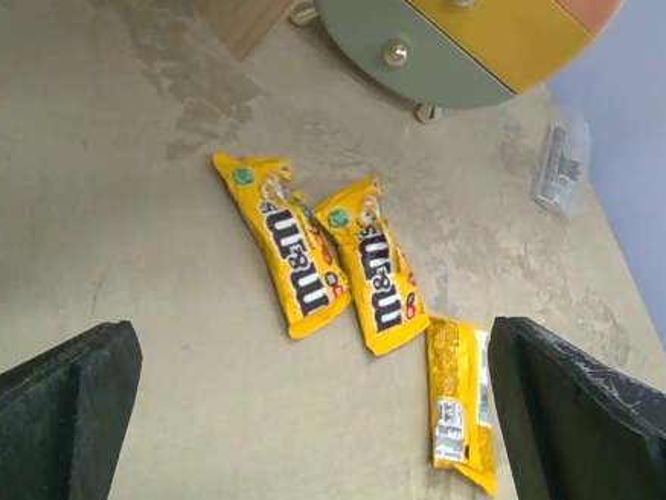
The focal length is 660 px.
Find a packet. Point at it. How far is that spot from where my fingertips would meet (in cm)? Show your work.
Where the fingertips would meet: pixel (315, 335), depth: about 14.8 cm
Packet: pixel (310, 282), depth: about 43.3 cm
Ahead = object depth - fingertip depth = 43.3 - 14.8 = 28.5 cm
Right of the fingertips: about -1.8 cm
Down from the fingertips: about 1.4 cm
Distance = sqrt(ahead^2 + right^2 + down^2) = sqrt(28.5^2 + (-1.8)^2 + 1.4^2) = 28.6 cm
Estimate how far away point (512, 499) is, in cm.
48.8
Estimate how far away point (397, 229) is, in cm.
53.8
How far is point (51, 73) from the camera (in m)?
0.398
